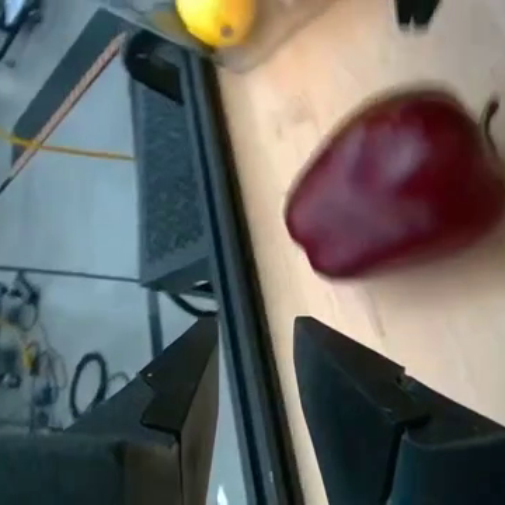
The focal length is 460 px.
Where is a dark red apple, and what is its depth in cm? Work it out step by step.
Pixel: (399, 194)
Endpoints: (286, 207), (496, 154)
Size in the image = √((496 − 286)² + (207 − 154)²) = 217 px
Physical size ≈ 7.8 cm
Distance from the camera = focal length × physical size ÷ size in the image = 460 × 7.8 ÷ 217 = 16.5 cm
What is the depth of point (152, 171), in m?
0.90
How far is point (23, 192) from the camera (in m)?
3.10
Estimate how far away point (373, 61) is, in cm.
24.3
